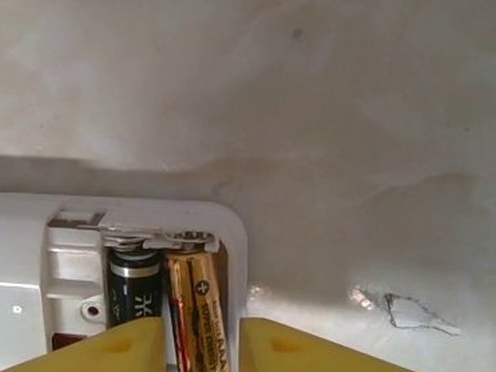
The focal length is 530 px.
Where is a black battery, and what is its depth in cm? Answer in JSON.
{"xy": [130, 293], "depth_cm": 9.5}
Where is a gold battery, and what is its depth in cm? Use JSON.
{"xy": [206, 353], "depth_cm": 9.5}
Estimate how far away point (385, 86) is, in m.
0.095
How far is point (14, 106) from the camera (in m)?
0.106
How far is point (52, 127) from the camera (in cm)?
10.6
